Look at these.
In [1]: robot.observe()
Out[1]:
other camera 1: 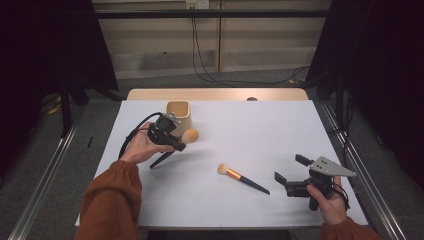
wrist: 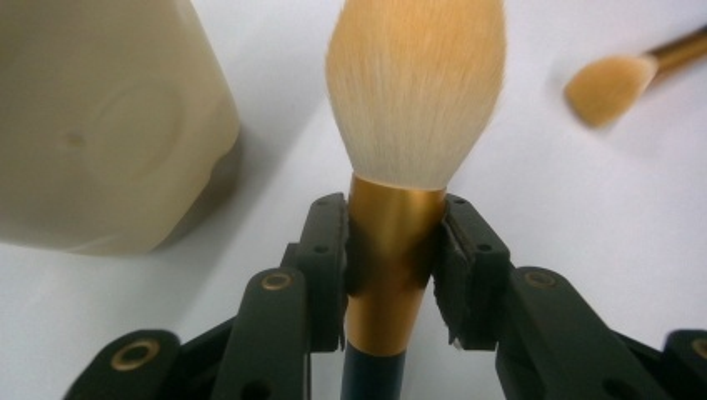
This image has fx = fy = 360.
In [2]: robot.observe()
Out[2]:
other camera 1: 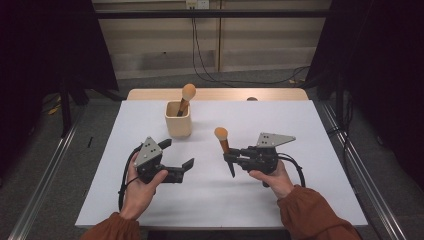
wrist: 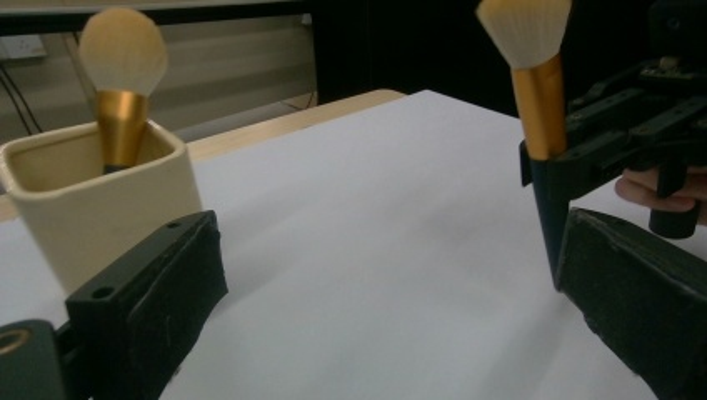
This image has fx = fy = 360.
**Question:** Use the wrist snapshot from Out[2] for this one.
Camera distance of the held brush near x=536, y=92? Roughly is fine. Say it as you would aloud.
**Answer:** One hundred fifty-two millimetres.

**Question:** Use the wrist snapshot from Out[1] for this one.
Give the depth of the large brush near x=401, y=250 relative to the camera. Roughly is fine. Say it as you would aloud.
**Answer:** Eighty-two millimetres.

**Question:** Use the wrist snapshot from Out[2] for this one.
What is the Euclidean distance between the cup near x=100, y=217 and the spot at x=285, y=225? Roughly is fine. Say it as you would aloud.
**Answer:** One hundred sixty millimetres.

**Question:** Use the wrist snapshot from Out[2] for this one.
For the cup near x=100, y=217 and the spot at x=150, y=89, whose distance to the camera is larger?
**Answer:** The spot at x=150, y=89.

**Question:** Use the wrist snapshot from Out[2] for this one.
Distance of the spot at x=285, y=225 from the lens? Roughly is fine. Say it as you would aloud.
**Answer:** Three hundred twenty-seven millimetres.

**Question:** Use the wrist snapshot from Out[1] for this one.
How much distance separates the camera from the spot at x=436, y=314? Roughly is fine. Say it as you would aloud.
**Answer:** One hundred fifty-three millimetres.

